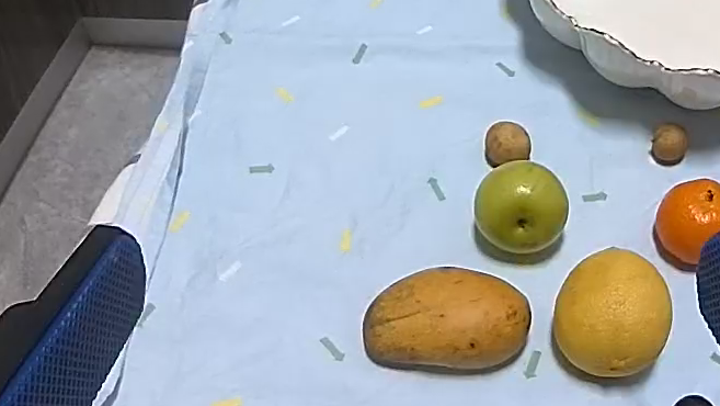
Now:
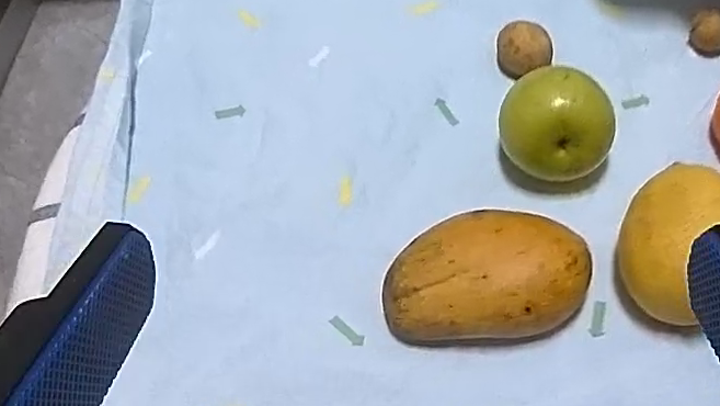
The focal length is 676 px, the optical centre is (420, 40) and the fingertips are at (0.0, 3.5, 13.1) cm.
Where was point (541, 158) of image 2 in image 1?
[503, 233]
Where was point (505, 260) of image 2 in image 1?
[460, 305]
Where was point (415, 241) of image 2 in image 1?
[395, 284]
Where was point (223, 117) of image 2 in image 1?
[255, 173]
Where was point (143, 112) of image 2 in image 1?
[189, 161]
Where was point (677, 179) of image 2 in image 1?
[605, 259]
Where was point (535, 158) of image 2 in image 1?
[498, 232]
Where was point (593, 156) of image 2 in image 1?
[545, 235]
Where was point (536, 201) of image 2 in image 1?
[495, 265]
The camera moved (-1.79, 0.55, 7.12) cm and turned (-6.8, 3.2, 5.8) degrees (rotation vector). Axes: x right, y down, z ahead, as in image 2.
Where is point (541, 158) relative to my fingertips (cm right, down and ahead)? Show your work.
Same point in image 1: (503, 233)
Lens distortion: small
Corrected for the turn = (503, 233) rotated by (6.8, -3.2, -5.8) degrees = (478, 141)
Disparity in x = 478 - 541 = -63 px
Pixels from centre = 478 - 420 = 58 px
Depth = (focal length * move right - pixels from centre * move ahead) / disparity = (676 * (-1.79) - 58 * 7.12) / (-63) = (-1210.04 - 412.96) / (-63) = -1623 / (-63) = 25.8 cm
Right of the camera: about 4.7 cm
Down from the camera: about 4.6 cm
From the fingertips = (right, down, depth) - fingertips = (4.7, 4.6, 25.8) - (0.0, 3.5, 13.1) = (4.7, 1.1, 12.7) cm
Between the fingers? no
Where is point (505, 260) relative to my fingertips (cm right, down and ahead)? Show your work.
Same point in image 1: (460, 305)
Lens distortion: large, but it has little effect on this depth
Corrected for the turn = (460, 305) rotated by (6.8, -3.2, -5.8) degrees = (443, 212)
Disparity in x = 443 - 505 = -62 px
Pixels from centre = 443 - 420 = 23 px
Depth = (focal length * move right - pixels from centre * move ahead) / disparity = (676 * (-1.79) - 23 * 7.12) / (-62) = (-1210.04 - 163.76) / (-62) = -1373.8 / (-62) = 22.2 cm
Right of the camera: about 2.9 cm
Down from the camera: about 7.5 cm
From the fingertips = (right, down, depth) - fingertips = (2.9, 7.5, 22.2) - (0.0, 3.5, 13.1) = (2.9, 4.0, 9.1) cm
Between the fingers? no
